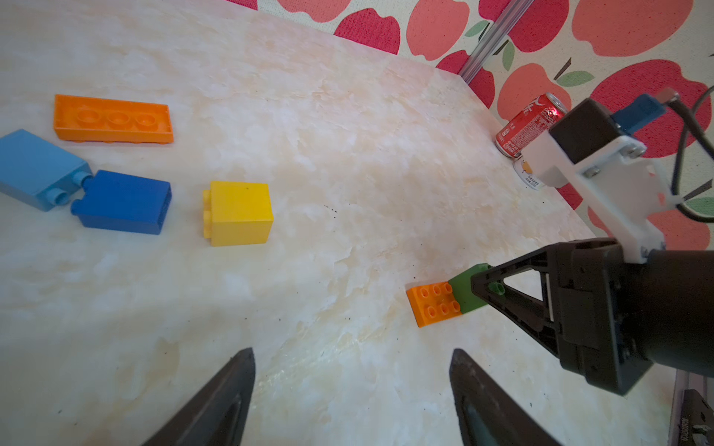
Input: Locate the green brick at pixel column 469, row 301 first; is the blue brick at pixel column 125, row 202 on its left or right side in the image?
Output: Left.
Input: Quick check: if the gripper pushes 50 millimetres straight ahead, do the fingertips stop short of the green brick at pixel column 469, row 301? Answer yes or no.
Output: Yes.
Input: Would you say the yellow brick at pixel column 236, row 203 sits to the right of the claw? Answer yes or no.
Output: No.
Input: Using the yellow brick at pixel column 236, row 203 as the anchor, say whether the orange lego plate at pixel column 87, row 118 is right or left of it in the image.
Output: Left.
